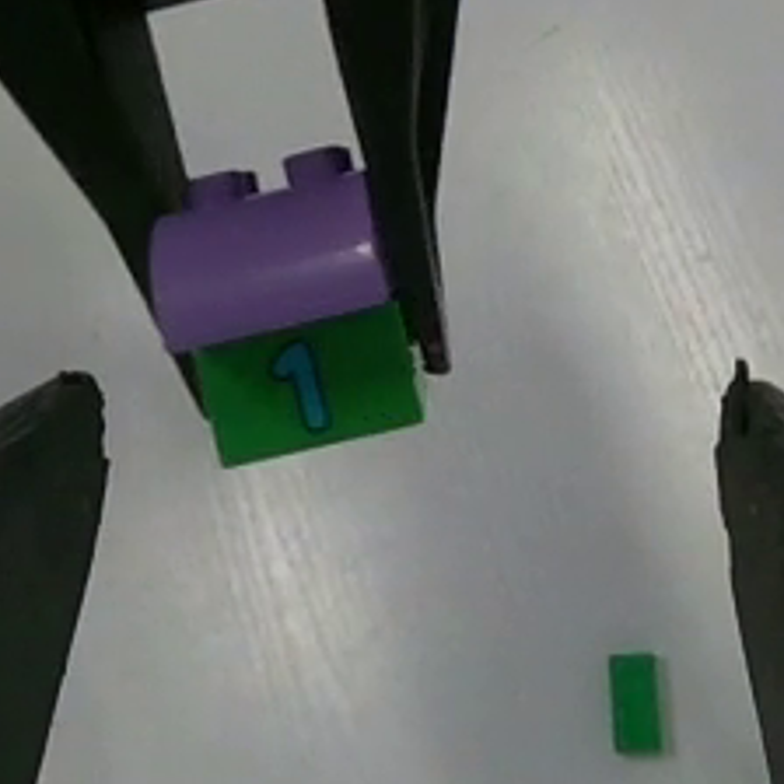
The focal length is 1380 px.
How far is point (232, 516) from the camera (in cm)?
52.1
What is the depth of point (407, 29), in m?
0.198
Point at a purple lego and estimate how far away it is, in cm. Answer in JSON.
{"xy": [243, 264], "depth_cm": 19.4}
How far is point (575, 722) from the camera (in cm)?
46.8
